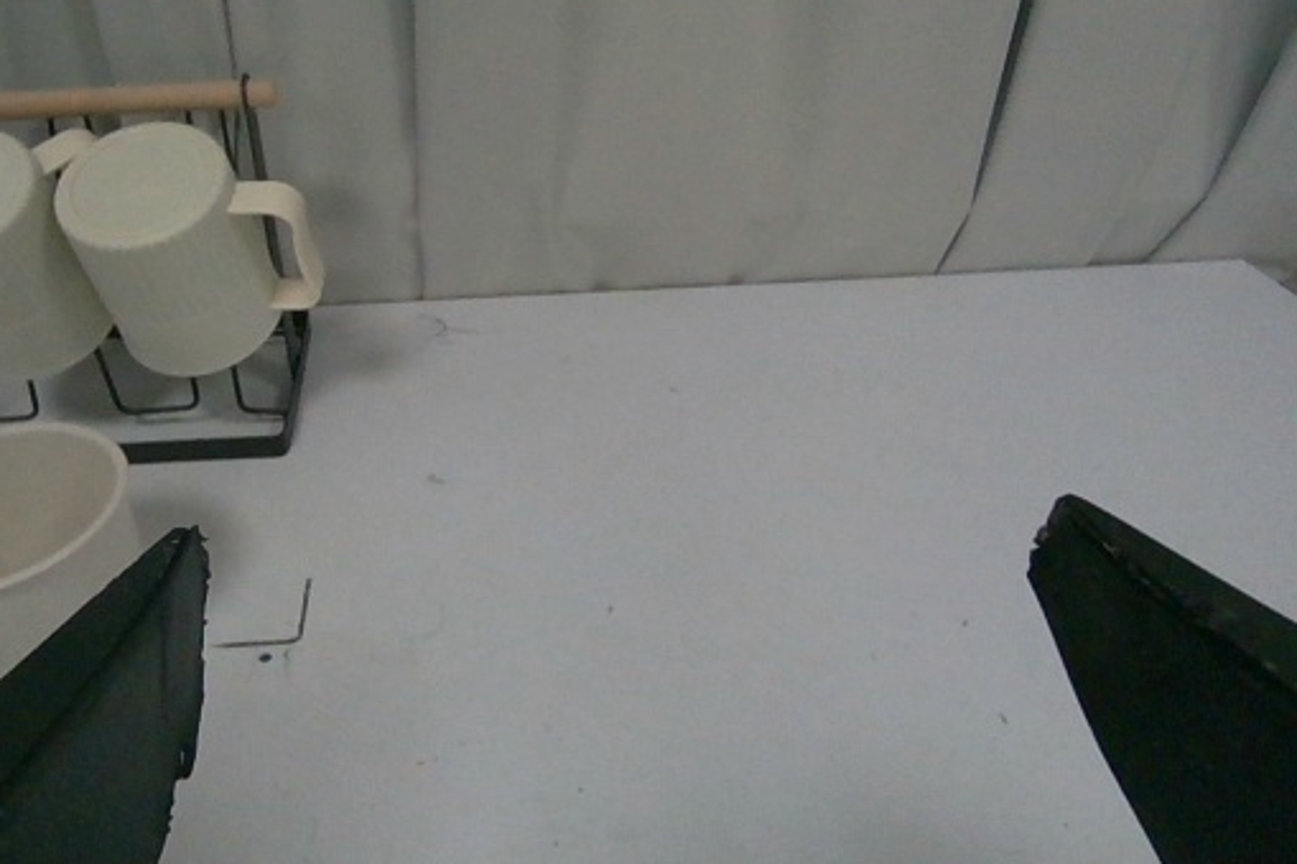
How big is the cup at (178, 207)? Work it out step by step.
Real span: about 11.4 cm
Opposite edges: (134, 128), (256, 346)
Span in pixels = sqrt((256 - 134)^2 + (346 - 128)^2) = 250 px
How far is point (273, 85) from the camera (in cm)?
48.3
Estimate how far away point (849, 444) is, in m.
0.515
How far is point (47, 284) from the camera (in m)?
0.447
